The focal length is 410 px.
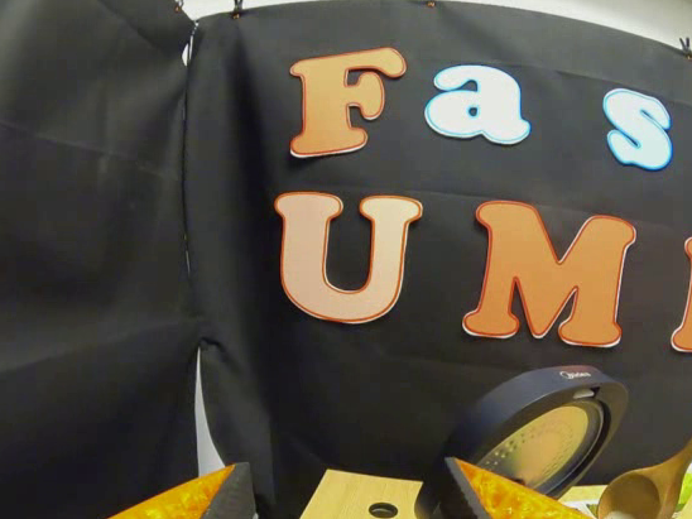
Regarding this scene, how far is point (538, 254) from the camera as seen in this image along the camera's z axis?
0.780 m

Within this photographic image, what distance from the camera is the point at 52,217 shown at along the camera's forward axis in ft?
1.791

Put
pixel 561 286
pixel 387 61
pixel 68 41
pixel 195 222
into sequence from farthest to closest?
pixel 195 222
pixel 387 61
pixel 561 286
pixel 68 41

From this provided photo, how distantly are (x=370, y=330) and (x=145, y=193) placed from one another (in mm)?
613

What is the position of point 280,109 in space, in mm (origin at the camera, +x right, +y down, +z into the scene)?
(-158, -426, 932)

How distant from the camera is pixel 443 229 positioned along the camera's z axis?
83.0cm

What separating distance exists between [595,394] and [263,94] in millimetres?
997

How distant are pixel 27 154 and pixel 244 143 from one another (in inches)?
23.03

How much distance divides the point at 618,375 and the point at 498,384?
11.48 inches

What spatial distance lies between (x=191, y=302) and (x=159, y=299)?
0.134 meters

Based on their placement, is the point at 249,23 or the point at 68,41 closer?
the point at 68,41

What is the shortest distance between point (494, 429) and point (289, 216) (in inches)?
28.92

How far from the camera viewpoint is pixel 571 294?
0.760 m

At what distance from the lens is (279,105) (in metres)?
0.933

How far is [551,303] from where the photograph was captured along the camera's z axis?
2.524 feet

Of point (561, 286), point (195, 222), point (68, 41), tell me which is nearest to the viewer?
point (68, 41)

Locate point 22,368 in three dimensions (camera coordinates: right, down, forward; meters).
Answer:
(-0.492, 0.170, 0.445)

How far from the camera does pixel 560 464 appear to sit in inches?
14.34

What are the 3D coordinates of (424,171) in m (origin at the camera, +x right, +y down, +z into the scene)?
(0.171, -0.221, 0.851)

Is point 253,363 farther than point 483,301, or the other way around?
point 253,363

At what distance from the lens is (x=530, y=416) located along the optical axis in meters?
0.285

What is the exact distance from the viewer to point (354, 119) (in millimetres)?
892
